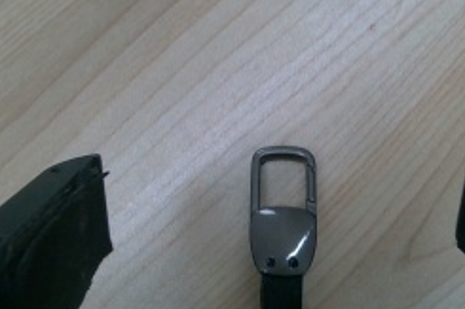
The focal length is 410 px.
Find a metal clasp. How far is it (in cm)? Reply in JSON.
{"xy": [283, 224], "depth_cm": 12.6}
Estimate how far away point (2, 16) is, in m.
0.16
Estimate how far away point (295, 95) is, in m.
0.15
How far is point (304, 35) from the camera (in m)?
0.15
